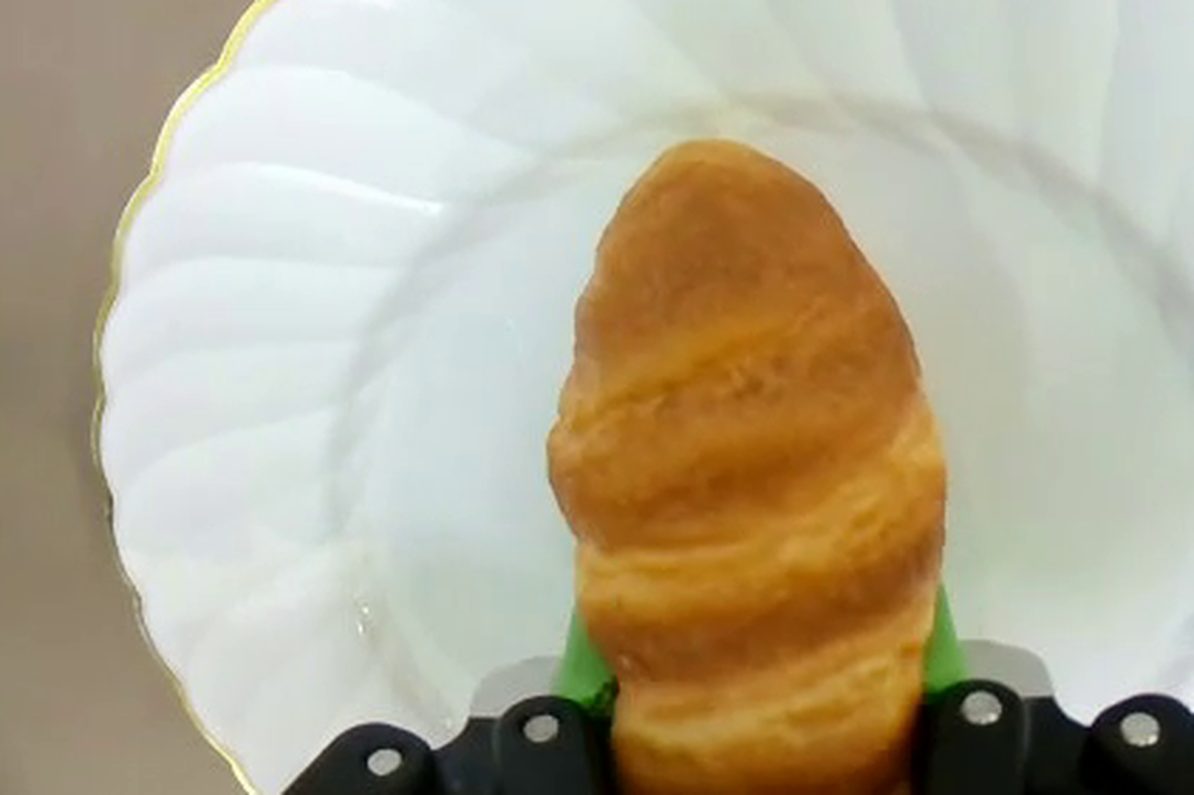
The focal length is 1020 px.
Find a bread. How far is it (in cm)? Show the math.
Pixel: (756, 524)
Endpoints: (576, 552), (944, 531)
Span in pixels = sqrt((944 - 576)**2 + (552 - 531)**2) = 369 px
True span ~ 4.0 cm
Depth = focal length * true span / span in pixels = 1020 * 4.0 / 369 = 11.1 cm
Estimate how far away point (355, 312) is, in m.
0.137
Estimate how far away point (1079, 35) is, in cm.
11.4
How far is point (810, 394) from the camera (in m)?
0.103
